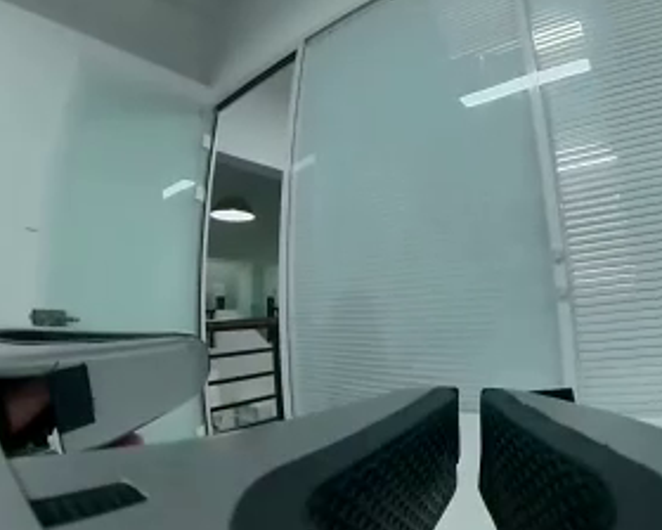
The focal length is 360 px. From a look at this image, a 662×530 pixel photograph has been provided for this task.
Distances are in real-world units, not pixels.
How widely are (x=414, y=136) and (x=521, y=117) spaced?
39.4 cm

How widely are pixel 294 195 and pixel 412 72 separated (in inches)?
29.87

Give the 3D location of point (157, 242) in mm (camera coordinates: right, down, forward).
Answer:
(-1097, -121, 2329)

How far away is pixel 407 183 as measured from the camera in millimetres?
1186

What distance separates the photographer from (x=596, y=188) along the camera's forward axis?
718 mm

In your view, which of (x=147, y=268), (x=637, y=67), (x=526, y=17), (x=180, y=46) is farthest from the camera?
(x=180, y=46)

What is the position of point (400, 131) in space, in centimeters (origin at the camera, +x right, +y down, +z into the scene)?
(23.3, -48.3, 122.8)

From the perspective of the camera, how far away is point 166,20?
2.503 metres

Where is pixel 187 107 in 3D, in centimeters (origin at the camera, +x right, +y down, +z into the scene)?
(-105.7, -105.4, 247.8)

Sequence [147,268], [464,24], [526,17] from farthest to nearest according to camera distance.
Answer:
[147,268]
[464,24]
[526,17]

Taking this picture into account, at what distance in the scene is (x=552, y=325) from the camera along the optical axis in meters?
0.805

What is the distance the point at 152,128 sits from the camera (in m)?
2.354

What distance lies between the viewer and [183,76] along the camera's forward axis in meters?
2.551

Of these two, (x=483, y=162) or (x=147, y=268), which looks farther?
(x=147, y=268)

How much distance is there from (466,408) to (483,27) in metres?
1.263

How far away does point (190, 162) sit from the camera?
245.8cm

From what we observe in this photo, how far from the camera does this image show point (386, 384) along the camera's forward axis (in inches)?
47.84

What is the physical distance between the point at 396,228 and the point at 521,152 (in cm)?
49.6

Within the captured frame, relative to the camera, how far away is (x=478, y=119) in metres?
0.990

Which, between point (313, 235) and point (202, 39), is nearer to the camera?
point (313, 235)

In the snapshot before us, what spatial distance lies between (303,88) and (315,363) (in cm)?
128.2

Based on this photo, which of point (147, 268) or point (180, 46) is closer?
point (147, 268)

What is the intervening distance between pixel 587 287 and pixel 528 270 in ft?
0.556
